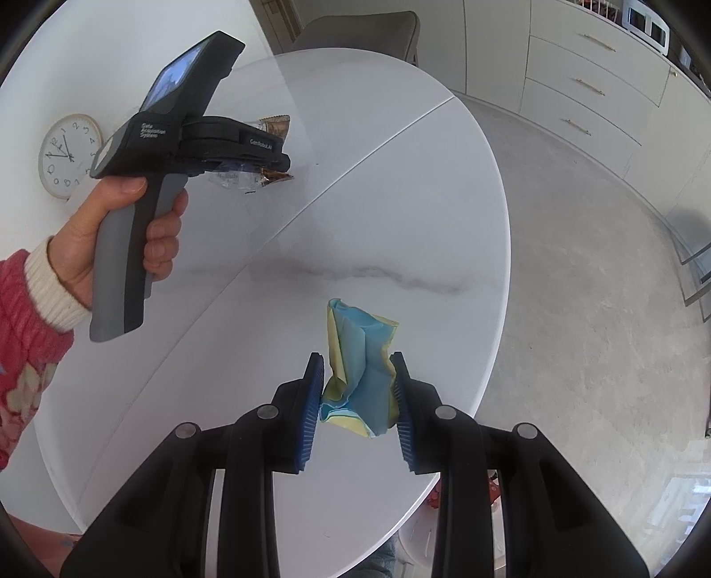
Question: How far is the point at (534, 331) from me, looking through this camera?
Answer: About 832mm from the camera.

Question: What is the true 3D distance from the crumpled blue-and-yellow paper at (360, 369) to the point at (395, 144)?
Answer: They're about 251mm apart.

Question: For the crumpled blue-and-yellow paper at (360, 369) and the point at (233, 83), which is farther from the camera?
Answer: Looks like the point at (233, 83).

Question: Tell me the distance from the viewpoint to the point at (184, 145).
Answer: About 105mm from the camera.

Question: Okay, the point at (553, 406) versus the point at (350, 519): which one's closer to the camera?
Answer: The point at (350, 519) is closer.

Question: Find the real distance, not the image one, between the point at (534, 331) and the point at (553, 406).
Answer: I get 287mm.

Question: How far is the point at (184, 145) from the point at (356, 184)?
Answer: 176mm

